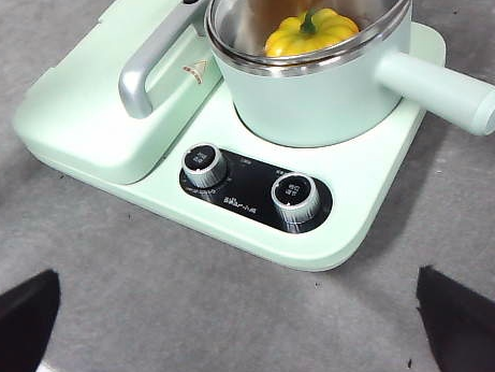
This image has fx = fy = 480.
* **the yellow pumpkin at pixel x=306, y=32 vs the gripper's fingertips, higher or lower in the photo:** higher
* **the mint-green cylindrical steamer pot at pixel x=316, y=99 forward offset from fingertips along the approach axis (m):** 0.234
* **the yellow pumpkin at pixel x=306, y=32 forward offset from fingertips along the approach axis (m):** 0.304
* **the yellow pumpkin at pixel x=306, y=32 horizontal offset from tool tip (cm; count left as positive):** -5.6
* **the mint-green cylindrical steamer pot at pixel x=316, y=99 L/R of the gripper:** right
